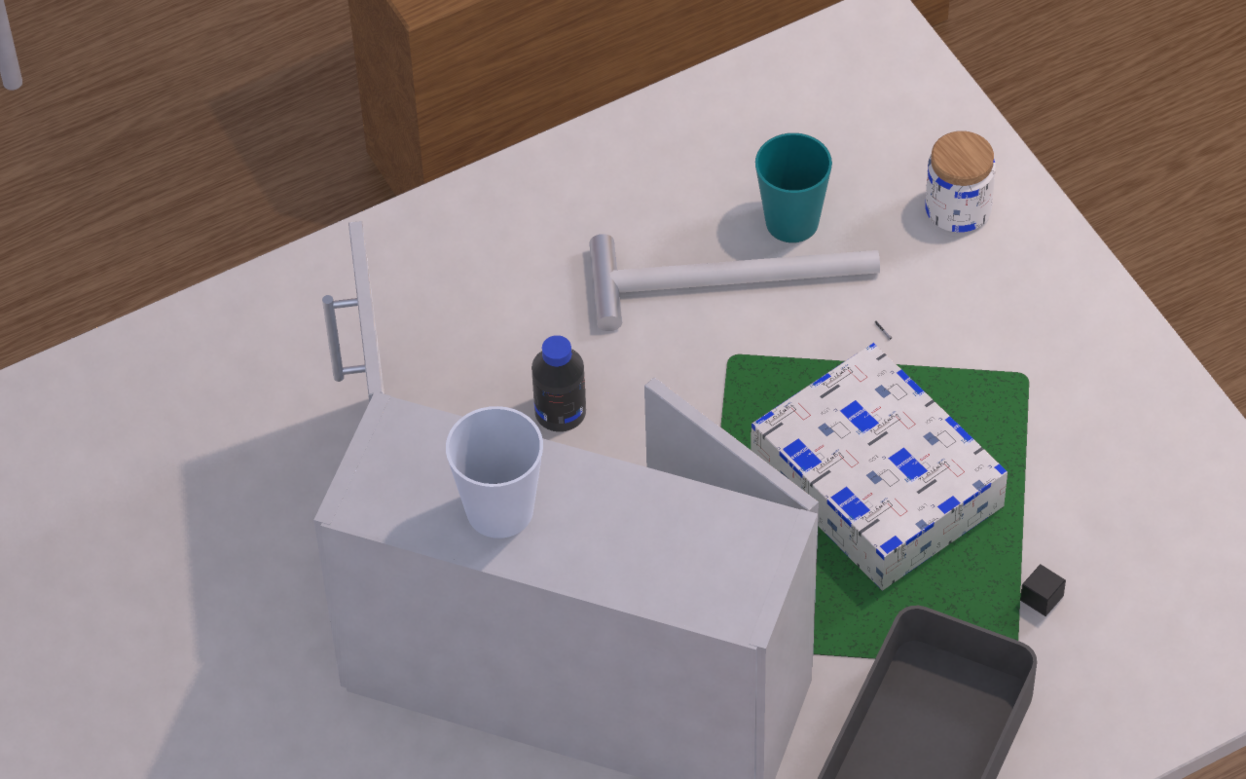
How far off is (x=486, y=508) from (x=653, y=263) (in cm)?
67.4

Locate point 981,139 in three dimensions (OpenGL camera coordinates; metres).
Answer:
(0.382, 0.266, -4.000)

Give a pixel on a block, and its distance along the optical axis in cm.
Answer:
(1043, 590), 374.3 cm

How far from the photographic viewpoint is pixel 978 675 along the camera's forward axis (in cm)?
372.0

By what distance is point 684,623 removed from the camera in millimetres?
3418

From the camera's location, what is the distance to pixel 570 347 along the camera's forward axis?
383.2cm

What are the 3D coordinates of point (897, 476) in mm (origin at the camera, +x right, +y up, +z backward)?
(277, -88, -3788)

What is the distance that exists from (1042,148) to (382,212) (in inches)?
59.07

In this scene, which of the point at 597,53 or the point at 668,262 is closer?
the point at 668,262

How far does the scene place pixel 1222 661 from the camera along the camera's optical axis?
12.233ft

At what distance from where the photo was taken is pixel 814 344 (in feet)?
13.01

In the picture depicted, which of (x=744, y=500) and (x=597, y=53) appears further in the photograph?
(x=597, y=53)

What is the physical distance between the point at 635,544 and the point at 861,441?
42.5 centimetres

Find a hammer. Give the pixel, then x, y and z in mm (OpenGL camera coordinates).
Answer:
(708, 275), at (90, 122, -3994)

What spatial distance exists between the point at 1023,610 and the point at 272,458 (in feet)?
2.59

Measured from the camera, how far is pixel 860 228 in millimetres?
4055

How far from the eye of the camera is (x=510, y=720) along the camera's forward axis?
3.66m

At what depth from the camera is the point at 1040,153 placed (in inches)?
208.76

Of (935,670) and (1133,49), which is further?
(1133,49)
